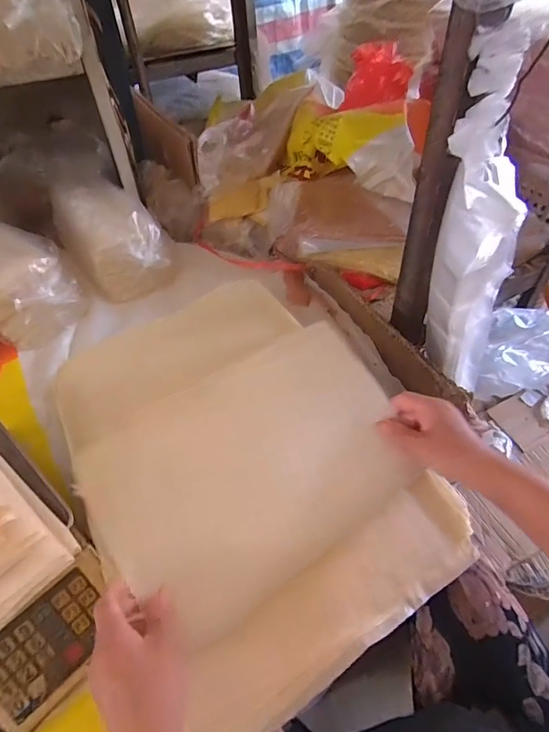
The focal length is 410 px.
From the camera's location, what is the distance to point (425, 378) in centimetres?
53.5

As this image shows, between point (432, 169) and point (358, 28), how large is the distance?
1.344 m

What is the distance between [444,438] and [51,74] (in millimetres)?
814

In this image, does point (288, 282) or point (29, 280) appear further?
point (288, 282)

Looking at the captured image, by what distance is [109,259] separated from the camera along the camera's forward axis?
73.2cm

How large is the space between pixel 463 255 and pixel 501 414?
743 millimetres

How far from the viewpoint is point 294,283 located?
779mm

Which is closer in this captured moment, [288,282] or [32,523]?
[32,523]

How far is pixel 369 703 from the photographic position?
0.769 meters

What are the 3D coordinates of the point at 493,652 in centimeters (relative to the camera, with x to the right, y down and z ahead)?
(24.0, 31.4, 45.4)

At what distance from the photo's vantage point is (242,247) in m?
0.920

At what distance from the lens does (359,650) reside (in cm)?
37.4

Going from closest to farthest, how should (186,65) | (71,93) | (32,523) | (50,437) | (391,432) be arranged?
1. (32,523)
2. (391,432)
3. (50,437)
4. (71,93)
5. (186,65)

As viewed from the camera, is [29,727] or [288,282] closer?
[29,727]

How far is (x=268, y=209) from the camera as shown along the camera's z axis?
0.847 meters

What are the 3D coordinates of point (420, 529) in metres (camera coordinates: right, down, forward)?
(0.155, 0.173, 0.440)

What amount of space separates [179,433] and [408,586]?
0.297 metres

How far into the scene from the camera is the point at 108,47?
1241mm

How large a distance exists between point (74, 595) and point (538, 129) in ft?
3.758

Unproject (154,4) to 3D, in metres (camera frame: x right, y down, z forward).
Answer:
(-0.455, -1.364, 1.561)

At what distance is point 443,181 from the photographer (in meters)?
0.456

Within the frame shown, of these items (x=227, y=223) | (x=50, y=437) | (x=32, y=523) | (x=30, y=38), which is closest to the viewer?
(x=32, y=523)

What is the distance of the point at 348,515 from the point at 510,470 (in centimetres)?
17.1
